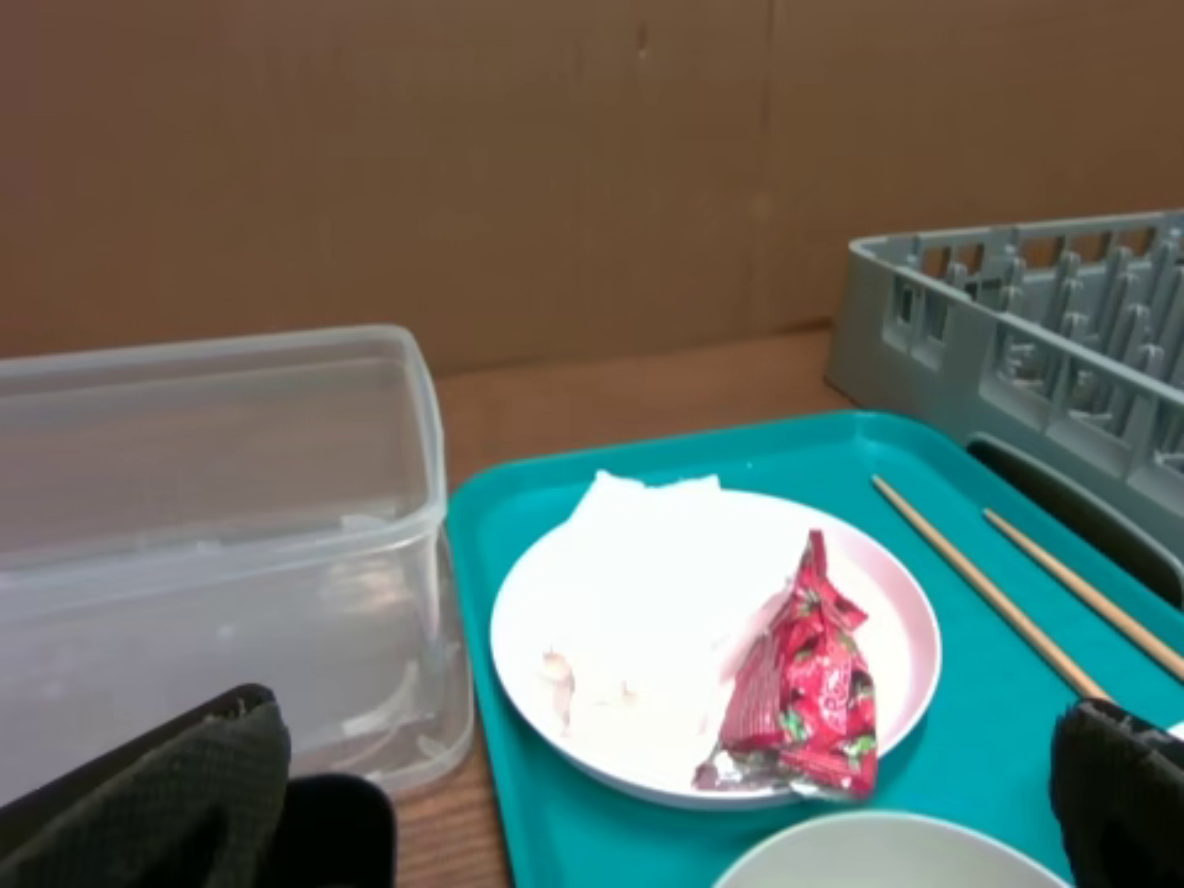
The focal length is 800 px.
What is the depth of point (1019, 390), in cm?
44.2
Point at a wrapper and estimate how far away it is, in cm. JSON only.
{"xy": [800, 743], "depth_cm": 25.6}
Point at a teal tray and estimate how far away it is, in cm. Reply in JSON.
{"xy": [963, 773], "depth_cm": 29.6}
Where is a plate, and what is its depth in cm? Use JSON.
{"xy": [899, 637], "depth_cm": 34.5}
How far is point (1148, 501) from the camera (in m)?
0.376
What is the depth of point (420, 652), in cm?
29.4
